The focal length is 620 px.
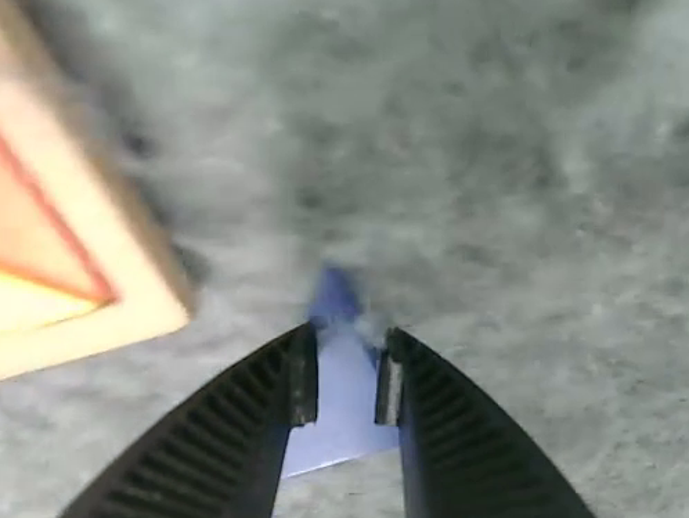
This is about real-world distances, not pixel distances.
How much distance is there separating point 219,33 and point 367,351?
6.8 cm

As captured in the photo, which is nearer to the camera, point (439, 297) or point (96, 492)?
point (96, 492)

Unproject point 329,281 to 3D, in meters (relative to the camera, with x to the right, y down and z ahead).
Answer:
(-0.003, 0.005, 0.127)

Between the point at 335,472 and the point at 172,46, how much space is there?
109 mm

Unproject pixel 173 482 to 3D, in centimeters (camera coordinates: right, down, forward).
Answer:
(-2.4, 3.1, 8.9)

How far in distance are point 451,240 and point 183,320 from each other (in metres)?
0.055

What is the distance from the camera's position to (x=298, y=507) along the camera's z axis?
168mm

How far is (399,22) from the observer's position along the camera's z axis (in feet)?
0.326

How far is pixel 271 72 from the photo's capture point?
10.5 centimetres

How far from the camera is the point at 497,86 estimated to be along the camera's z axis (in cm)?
10.4

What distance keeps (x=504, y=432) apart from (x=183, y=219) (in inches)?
2.75

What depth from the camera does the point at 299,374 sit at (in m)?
0.116

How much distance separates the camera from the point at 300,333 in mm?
125

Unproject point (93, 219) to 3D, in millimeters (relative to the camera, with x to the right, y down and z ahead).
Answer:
(-44, -7, 111)

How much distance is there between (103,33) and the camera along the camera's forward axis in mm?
103

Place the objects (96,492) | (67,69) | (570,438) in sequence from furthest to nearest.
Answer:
(570,438)
(67,69)
(96,492)

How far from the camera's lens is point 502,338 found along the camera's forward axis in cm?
13.3

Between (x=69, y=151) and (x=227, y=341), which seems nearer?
(x=69, y=151)

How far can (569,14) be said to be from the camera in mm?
97

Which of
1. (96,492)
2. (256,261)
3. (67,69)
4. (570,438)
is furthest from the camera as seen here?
(570,438)

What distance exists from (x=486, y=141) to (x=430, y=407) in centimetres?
4.7

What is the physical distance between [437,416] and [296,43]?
0.066 metres

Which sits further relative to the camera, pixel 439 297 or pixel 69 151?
pixel 439 297
